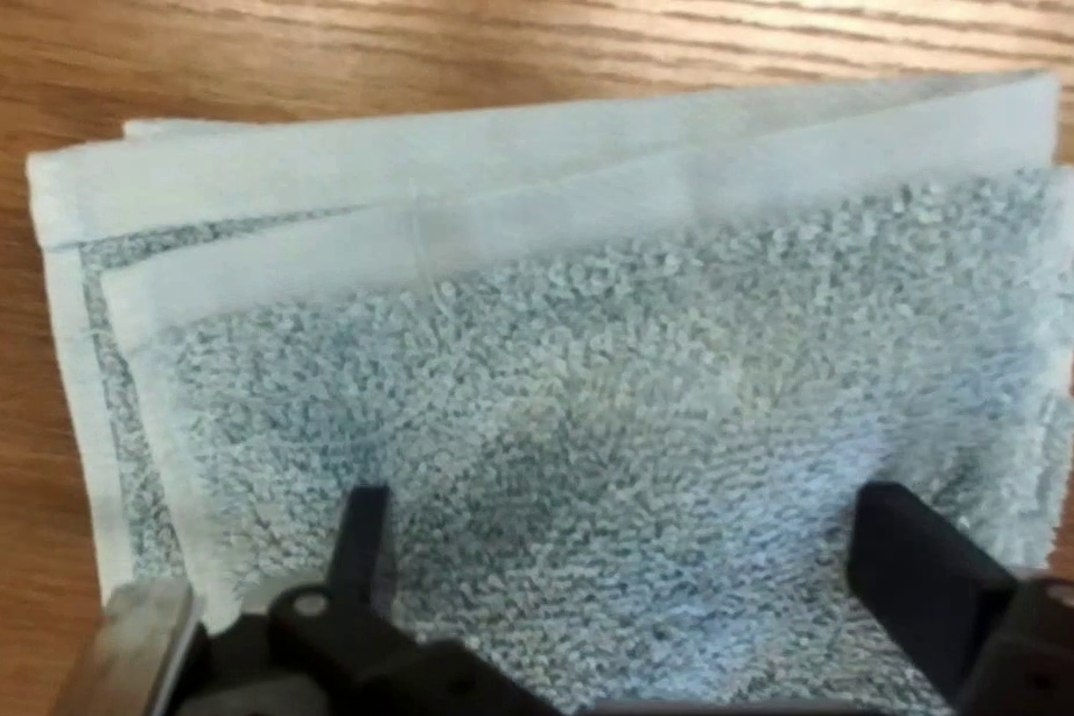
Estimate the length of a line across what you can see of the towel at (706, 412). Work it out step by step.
Physical span ≈ 18.9 cm
Edges: (79, 447), (1072, 392)
Span in the image = √((1072 − 79)² + (447 − 392)²) = 995 px
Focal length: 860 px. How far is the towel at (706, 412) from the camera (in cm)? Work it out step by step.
Distance = focal length × physical span / span in the image = 860 × 18.9 / 995 = 16.3 cm
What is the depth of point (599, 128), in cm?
15.3
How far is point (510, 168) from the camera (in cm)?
15.5
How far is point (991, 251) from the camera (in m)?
0.152
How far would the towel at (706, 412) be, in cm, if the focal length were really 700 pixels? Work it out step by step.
Distance = focal length × physical span / span in the image = 700 × 18.9 / 995 = 13.3 cm
